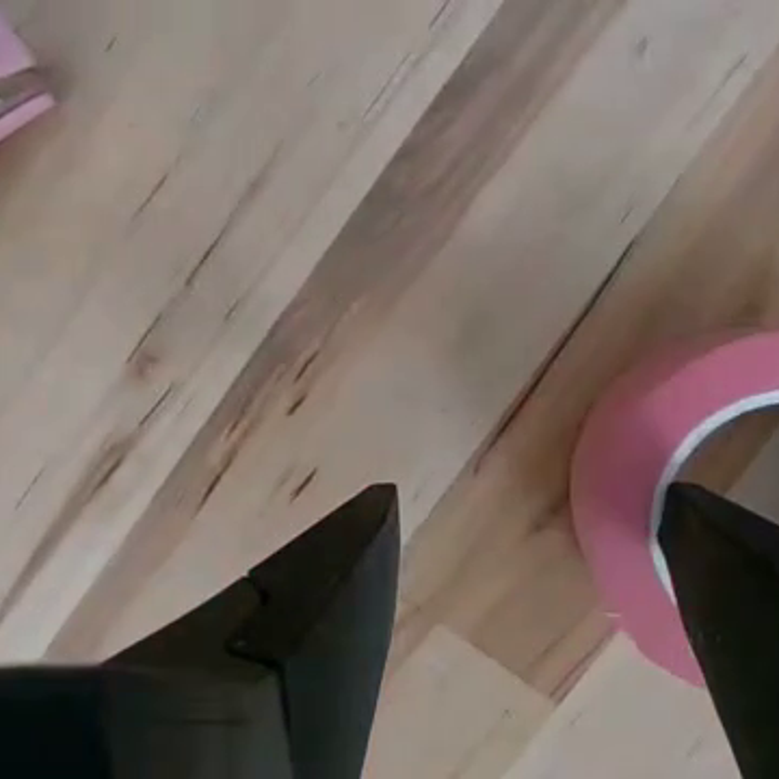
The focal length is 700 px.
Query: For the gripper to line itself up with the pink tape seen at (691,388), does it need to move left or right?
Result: Right.
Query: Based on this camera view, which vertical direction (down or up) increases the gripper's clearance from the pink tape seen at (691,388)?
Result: Down.
